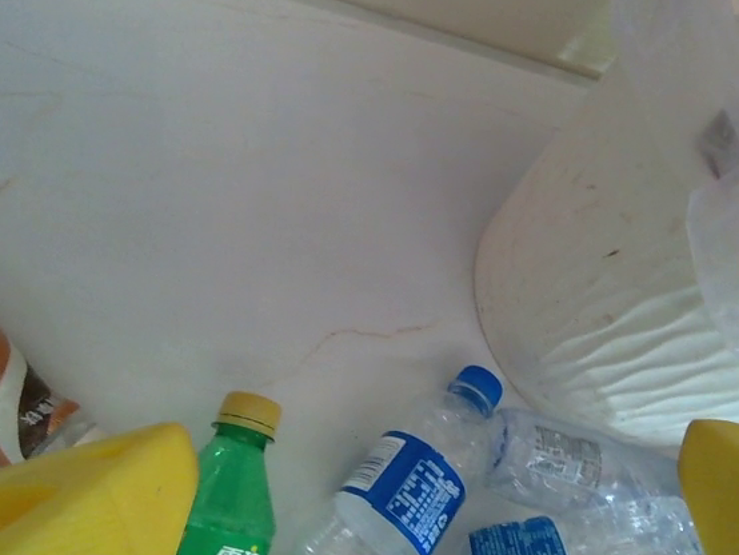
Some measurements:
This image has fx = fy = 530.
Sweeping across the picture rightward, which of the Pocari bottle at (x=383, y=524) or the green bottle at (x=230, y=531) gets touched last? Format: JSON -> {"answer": "the Pocari bottle"}
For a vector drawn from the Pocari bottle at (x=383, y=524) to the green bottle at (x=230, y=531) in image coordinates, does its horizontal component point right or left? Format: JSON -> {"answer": "left"}
